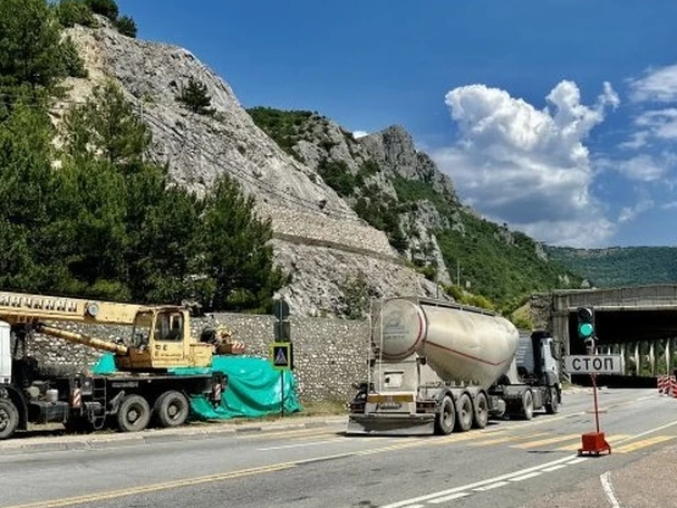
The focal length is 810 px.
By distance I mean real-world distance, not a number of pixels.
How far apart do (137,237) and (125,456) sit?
19.2 m

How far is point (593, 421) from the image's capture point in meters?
27.9

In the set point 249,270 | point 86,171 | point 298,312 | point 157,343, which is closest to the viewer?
point 157,343

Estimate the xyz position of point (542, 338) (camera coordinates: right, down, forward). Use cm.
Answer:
(842, 350, 3307)

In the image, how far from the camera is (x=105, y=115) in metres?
47.7

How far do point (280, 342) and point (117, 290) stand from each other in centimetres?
799

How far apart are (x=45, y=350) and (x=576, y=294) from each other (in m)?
48.9

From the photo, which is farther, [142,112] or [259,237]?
[142,112]

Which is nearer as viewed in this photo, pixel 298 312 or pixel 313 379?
pixel 313 379

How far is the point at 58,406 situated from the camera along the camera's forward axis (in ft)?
67.2

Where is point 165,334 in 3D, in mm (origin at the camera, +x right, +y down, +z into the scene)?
(-5207, 2427, 24346)

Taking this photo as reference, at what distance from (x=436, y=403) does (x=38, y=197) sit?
16937 mm

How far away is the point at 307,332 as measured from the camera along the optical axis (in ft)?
115

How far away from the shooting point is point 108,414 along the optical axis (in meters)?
22.0

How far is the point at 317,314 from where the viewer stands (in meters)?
59.9

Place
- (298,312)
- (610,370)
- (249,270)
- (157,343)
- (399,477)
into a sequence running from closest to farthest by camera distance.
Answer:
1. (399,477)
2. (610,370)
3. (157,343)
4. (249,270)
5. (298,312)

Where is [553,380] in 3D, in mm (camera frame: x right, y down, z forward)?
(8830, 5173, 32791)

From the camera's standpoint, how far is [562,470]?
14.1 meters

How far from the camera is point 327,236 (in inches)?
2865

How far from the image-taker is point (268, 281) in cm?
4064

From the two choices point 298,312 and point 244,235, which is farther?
point 298,312

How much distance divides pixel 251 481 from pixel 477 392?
1298 centimetres

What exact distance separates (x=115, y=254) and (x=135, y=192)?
12.8 feet
